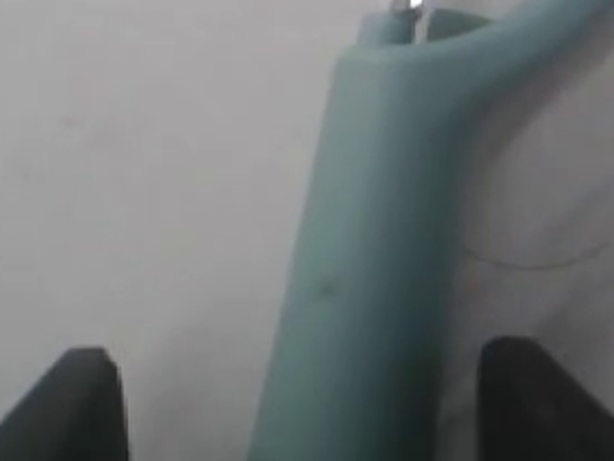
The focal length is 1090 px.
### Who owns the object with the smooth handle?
The photo can't tell us who owns it.

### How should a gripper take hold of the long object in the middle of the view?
Close the jaws gently across the sides of its thick handle, keeping clear of the metal part at the top.

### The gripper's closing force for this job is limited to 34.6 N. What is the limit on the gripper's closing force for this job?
34.6 N

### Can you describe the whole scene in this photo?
A blurry close-up shows a smooth teal handle with a bit of shiny metal at its top, lying on a pale grey-white surface. Two dark gripper fingers reach in from the bottom corners, and a thin dark curved line is visible on the right.

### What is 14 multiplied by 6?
84

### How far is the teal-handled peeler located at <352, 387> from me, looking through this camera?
11.8cm

